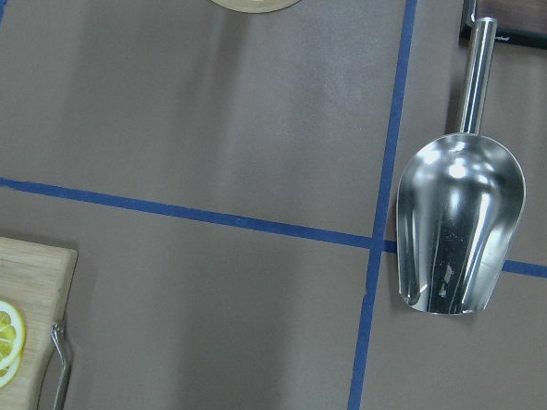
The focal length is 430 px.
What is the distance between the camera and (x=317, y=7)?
407 mm

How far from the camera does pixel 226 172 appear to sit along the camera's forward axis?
0.389m

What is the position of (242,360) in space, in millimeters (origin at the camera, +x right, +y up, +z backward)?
(-27, -132, -365)

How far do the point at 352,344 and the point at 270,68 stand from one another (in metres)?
0.258

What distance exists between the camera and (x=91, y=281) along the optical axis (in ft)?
1.256

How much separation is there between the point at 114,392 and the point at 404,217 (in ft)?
0.940

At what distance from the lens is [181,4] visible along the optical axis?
0.416 metres

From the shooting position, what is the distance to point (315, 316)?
0.366 metres

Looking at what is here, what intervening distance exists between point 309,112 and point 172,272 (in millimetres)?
190

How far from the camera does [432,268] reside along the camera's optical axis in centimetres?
33.7

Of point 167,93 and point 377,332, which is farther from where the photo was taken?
point 167,93

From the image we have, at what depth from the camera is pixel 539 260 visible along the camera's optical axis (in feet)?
1.184

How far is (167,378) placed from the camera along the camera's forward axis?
0.367 m

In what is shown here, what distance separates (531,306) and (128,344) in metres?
0.345

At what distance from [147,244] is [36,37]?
236 millimetres

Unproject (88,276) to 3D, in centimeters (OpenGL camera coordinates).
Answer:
(-16.5, -6.3, -38.4)

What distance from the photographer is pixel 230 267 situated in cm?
37.7

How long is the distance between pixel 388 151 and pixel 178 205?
195 millimetres

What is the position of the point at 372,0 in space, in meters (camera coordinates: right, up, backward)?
(0.094, 0.195, -0.405)
